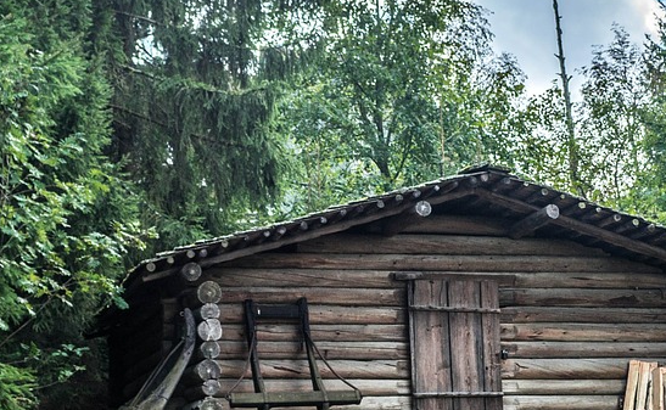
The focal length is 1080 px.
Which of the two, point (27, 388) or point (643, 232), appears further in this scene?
point (643, 232)

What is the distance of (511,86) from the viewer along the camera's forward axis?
28.4m

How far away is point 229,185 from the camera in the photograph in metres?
18.4

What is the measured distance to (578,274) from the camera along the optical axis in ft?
47.0

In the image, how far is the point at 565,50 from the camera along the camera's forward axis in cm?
2935

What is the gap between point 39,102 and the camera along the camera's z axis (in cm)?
1238

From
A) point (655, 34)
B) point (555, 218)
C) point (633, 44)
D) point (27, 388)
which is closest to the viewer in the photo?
point (27, 388)

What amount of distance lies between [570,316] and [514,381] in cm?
119

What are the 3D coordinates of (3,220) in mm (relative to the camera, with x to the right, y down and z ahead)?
(-3207, 166, 10843)

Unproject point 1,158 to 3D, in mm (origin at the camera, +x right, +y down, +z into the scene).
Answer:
(-3353, -458, 11340)

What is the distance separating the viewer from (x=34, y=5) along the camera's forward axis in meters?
16.3

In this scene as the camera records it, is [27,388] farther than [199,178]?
No

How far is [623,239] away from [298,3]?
27.5ft

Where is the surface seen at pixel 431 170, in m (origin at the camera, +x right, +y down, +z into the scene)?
(2.37, -0.81, 25.80)

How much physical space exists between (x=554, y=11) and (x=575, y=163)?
5.21 m

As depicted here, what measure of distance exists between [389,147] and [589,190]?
17.8 ft

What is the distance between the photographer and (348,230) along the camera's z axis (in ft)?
45.2

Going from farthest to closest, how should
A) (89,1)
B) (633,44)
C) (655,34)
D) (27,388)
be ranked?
(633,44), (655,34), (89,1), (27,388)

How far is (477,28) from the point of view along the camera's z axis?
1108 inches

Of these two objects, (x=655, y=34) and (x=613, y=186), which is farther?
(x=613, y=186)

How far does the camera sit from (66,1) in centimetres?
1683

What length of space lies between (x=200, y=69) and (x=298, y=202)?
9.46 meters

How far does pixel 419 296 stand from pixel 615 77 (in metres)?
15.9
